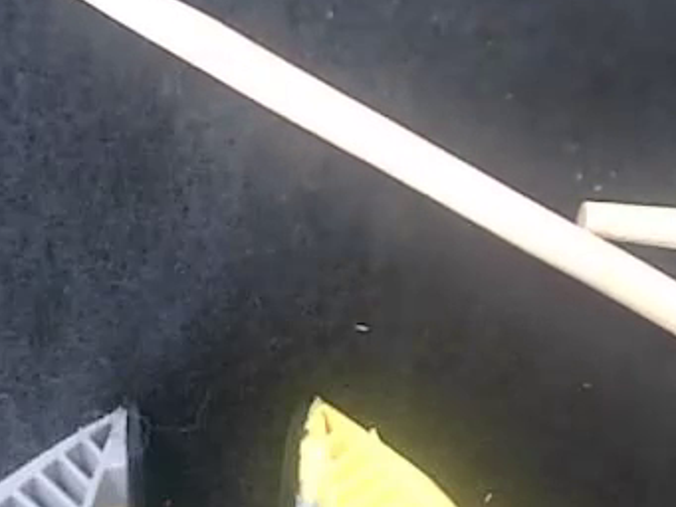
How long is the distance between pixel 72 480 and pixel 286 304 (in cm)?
3.0

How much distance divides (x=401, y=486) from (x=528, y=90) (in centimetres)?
4.3

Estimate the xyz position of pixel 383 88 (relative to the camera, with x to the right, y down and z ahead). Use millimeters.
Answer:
(5, -17, 95)

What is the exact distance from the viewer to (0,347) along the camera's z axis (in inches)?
3.80

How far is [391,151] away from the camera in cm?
9.6

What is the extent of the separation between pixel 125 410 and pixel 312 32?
45 mm

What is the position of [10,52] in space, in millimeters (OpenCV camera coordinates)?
(-34, -21, 93)

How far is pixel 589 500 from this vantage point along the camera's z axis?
10.3 centimetres

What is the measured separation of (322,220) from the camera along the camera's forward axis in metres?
0.10

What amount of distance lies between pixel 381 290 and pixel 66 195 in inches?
1.40

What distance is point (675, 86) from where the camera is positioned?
0.319ft

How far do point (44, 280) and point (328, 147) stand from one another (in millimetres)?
34

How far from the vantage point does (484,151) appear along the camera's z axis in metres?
0.10

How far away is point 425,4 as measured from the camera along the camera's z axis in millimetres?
95

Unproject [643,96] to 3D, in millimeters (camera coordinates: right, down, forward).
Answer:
(31, -16, 97)

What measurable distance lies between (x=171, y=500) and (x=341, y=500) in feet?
0.07

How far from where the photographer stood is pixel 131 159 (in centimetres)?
9.5

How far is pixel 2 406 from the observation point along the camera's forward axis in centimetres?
9.8
